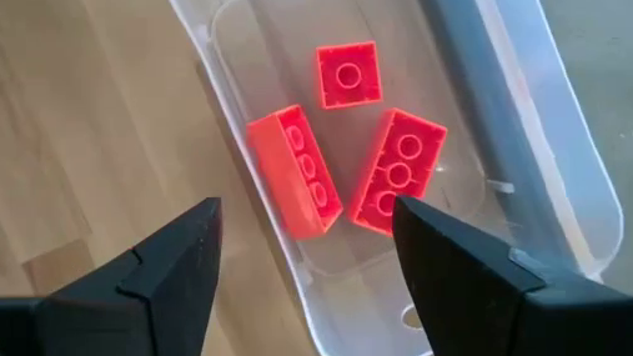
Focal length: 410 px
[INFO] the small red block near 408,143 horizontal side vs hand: right
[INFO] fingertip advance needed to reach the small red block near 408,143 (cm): 11.3
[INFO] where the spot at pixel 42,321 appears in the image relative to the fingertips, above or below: below
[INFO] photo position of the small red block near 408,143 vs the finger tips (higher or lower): higher
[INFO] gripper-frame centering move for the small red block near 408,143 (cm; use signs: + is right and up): 6.3, -2.2
